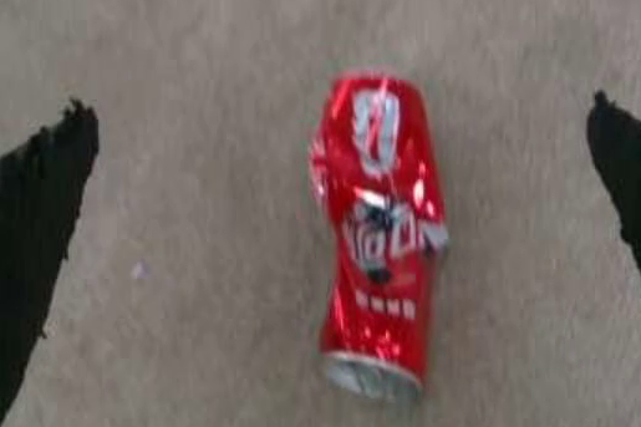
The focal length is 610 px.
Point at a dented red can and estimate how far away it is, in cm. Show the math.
Location: (376, 235)
Opposite edges: (336, 237), (447, 231)
Apparent size = √((447 - 336)² + (237 - 231)²) = 111 px
Real size ≈ 6.1 cm
Distance from the camera = focal length · real size / apparent size = 610 · 6.1 / 111 = 33.5 cm
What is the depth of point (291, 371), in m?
0.344
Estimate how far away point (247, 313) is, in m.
0.362
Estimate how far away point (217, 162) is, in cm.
40.1
